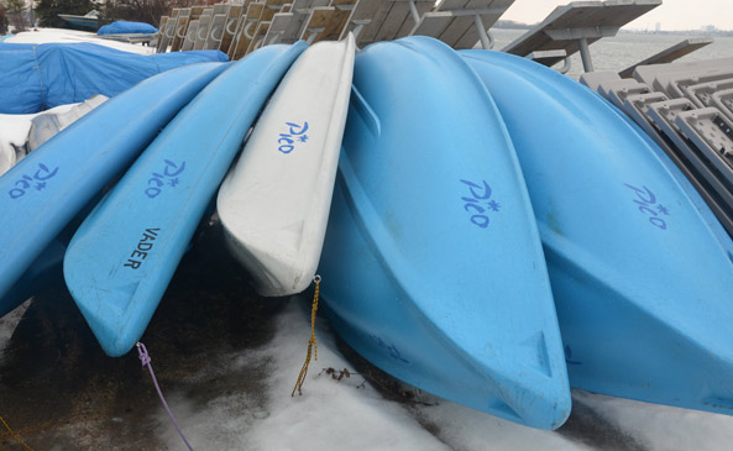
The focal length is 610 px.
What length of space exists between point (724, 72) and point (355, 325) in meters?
3.23

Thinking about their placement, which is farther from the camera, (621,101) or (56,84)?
(56,84)

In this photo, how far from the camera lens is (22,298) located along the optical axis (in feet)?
7.54

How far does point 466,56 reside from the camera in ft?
11.5

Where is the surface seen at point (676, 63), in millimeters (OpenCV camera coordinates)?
(2297, -1199, 4591)

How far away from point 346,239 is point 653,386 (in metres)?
1.11

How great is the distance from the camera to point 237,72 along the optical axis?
313 centimetres

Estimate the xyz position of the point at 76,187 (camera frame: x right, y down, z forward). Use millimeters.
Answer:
(-1128, -149, 2356)

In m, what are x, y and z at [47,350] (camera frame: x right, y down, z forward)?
(-1.27, 0.50, 2.41)

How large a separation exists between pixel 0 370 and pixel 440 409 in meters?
1.63

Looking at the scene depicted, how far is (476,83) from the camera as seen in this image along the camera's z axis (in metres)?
2.69

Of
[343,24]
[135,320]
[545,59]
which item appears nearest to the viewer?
[135,320]

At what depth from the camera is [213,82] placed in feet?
10.1

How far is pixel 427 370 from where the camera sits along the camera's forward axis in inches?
76.2

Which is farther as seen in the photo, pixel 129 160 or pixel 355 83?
pixel 355 83

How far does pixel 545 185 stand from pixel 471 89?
627 mm

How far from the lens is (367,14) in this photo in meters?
6.83

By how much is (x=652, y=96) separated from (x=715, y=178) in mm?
801

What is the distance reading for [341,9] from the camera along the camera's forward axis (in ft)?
25.5

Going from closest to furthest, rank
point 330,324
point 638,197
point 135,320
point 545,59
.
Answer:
point 135,320
point 638,197
point 330,324
point 545,59

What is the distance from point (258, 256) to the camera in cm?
189

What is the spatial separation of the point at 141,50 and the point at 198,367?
56.0 feet

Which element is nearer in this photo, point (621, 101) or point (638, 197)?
point (638, 197)
